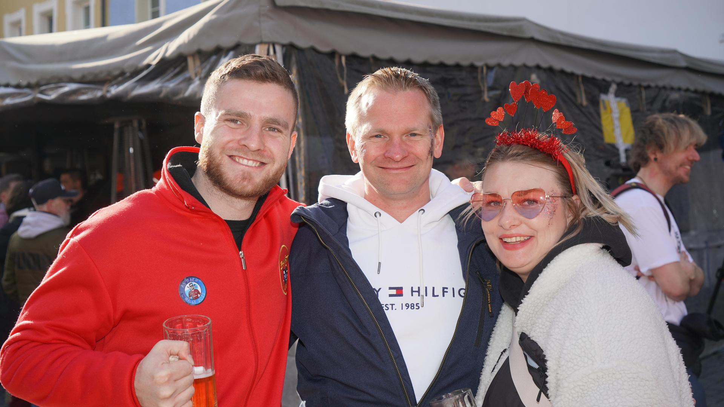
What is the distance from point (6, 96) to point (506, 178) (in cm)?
481

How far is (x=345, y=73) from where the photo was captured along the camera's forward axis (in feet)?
14.1

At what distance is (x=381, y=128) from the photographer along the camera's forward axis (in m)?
2.58

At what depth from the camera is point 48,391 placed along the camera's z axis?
1.58 metres

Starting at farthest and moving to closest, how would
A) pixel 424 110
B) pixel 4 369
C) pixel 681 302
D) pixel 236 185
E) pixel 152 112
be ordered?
1. pixel 152 112
2. pixel 681 302
3. pixel 424 110
4. pixel 236 185
5. pixel 4 369

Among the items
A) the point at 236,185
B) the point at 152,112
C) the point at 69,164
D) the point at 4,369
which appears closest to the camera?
the point at 4,369

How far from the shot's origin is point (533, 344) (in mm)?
1713

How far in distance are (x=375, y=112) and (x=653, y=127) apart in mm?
2584

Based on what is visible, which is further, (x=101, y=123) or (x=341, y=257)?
(x=101, y=123)

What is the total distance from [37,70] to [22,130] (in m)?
1.55

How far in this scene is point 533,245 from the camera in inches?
77.5

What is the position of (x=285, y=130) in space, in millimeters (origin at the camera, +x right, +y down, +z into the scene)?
(-333, -316, 2244)

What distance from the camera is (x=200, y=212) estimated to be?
202 centimetres

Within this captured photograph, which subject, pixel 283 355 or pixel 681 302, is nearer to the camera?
pixel 283 355

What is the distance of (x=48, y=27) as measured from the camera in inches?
575

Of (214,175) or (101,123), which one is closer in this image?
(214,175)

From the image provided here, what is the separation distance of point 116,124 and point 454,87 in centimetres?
327

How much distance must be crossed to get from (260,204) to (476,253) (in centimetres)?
106

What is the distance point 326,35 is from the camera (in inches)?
155

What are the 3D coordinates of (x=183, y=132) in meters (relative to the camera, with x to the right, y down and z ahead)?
(-1.63, -0.65, 4.70)

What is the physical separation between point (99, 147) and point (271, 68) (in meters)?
4.06

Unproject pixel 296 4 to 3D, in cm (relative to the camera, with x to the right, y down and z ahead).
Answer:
(-47, -143, 369)

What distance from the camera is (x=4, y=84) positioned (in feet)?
15.3
